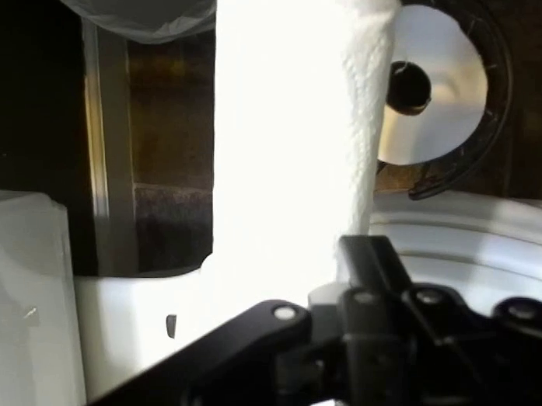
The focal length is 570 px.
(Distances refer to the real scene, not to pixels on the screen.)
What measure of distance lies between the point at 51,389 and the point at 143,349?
87 millimetres

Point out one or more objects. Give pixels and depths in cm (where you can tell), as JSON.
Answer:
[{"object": "white tissue roll", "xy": [292, 120], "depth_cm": 16.9}, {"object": "round dark wire stand", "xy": [499, 74]}, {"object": "toilet bowl", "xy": [494, 252], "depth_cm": 38.6}]

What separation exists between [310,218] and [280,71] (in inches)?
1.78

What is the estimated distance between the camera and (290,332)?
0.114 meters

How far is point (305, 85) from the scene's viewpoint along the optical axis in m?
0.166

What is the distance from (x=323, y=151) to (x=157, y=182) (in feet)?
2.447

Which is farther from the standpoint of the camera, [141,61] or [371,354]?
[141,61]

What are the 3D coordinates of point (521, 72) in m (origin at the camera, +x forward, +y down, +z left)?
(0.706, -0.161, -0.308)

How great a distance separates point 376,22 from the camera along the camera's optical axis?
164 mm

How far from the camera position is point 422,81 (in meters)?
0.486

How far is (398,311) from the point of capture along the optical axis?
0.123 metres

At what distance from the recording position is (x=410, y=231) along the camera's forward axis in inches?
16.06

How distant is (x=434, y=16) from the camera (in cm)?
47.2

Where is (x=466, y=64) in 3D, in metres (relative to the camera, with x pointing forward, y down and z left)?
(0.464, -0.112, -0.158)

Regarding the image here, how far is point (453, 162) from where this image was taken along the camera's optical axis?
0.434 metres

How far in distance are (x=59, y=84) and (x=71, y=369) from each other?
400 mm

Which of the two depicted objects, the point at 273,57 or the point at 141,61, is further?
the point at 141,61

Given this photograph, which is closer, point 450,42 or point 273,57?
point 273,57
